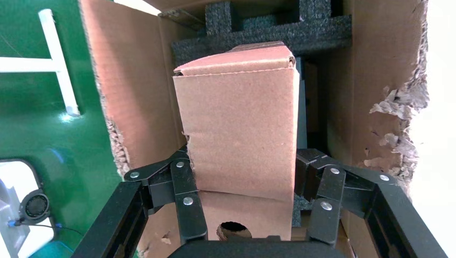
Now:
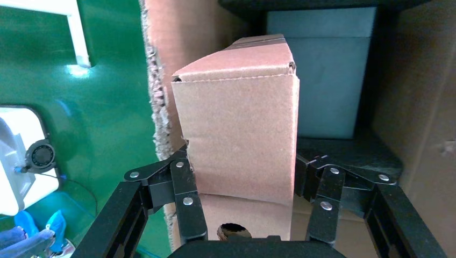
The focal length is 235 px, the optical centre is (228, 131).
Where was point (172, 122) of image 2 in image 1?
hidden
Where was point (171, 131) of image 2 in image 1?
hidden
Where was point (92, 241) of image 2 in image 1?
on the gripper
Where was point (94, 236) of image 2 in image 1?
on the gripper
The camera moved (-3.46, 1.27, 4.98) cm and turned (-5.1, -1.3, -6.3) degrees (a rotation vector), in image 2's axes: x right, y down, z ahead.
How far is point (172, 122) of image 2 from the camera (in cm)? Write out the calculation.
Match in image 1: hidden, so can't triangulate
Estimated depth ≈ 23.0 cm
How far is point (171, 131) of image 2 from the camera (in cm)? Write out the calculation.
Match in image 1: hidden, so can't triangulate
Estimated depth ≈ 23.1 cm
